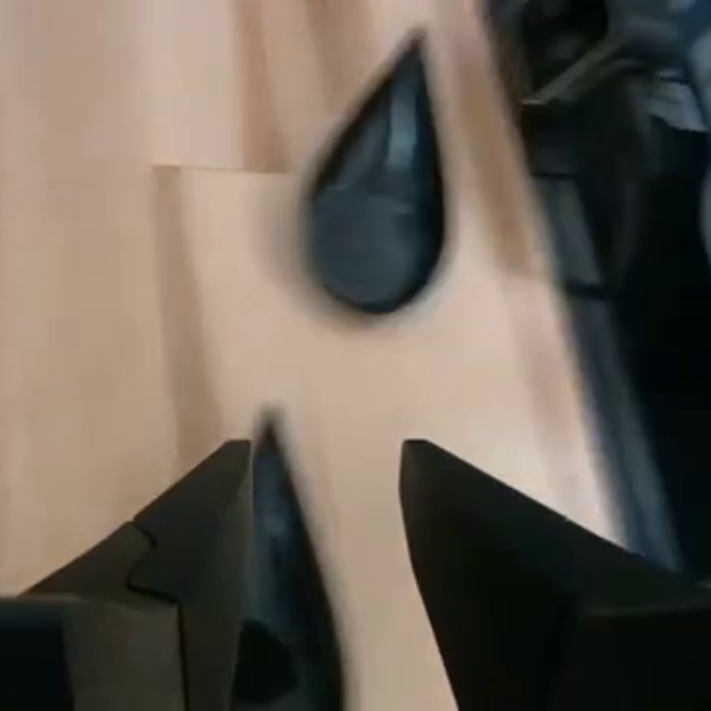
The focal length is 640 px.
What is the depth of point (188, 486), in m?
0.085
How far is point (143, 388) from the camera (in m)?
0.173
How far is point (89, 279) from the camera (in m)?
0.176
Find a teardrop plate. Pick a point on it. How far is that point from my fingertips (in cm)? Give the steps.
Where the fingertips would meet: at (332, 474), depth ≈ 11.0 cm
Teardrop plate: at (372, 188), depth ≈ 20.2 cm
Ahead = object depth - fingertip depth = 20.2 - 11.0 = 9.2 cm
Right of the fingertips ≈ 2.1 cm
Down from the fingertips ≈ -7.4 cm
Total distance = √(ahead² + right² + down²) = √(9.2² + 2.1² + (-7.4)²) = 12.0 cm
